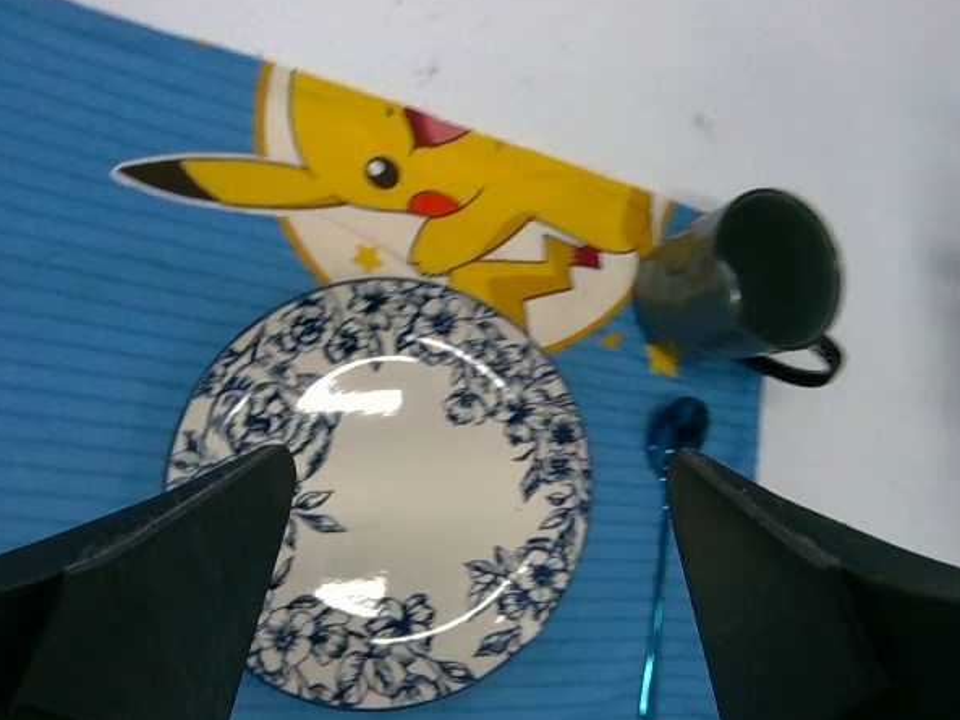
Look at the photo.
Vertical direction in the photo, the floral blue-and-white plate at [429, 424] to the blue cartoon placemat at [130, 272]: up.
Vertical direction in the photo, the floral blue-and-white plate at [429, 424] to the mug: up.
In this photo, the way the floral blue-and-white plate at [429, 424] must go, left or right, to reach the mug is right.
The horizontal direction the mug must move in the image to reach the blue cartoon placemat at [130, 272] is left.
